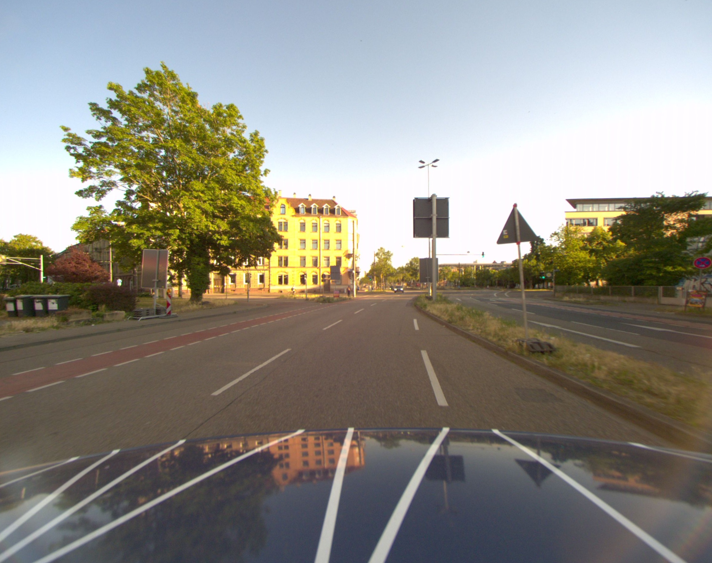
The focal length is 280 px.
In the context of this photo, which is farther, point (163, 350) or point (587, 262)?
point (587, 262)

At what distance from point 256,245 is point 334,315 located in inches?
442

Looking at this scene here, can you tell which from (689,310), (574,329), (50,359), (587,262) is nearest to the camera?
(50,359)

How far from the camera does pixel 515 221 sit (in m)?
5.68

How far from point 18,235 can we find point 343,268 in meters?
93.0

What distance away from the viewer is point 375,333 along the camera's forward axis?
9676 millimetres

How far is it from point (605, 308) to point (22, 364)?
2868cm

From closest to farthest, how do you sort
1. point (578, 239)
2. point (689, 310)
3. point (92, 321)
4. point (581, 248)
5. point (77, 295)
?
point (92, 321)
point (77, 295)
point (689, 310)
point (578, 239)
point (581, 248)

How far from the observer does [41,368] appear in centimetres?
624

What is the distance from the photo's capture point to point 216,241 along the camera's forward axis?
2102 centimetres

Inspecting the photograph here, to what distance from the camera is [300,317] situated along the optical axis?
15.5 m

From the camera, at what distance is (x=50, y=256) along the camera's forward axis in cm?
6770

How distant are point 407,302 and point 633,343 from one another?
17.7 metres

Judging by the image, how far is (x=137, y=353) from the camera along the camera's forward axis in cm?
751

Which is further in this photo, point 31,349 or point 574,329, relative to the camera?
point 574,329

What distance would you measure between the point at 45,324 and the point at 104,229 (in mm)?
10709

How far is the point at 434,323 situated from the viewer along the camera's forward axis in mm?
11592

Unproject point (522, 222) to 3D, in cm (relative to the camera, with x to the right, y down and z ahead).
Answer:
(329, -117, 566)

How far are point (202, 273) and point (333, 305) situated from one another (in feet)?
33.5

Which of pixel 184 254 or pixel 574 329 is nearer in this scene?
pixel 574 329

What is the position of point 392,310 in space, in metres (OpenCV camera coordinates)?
(2.30, 1.84, 17.81)

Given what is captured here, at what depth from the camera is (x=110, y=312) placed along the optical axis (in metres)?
13.4

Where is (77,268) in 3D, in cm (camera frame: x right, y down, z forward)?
(-1788, -83, 1769)
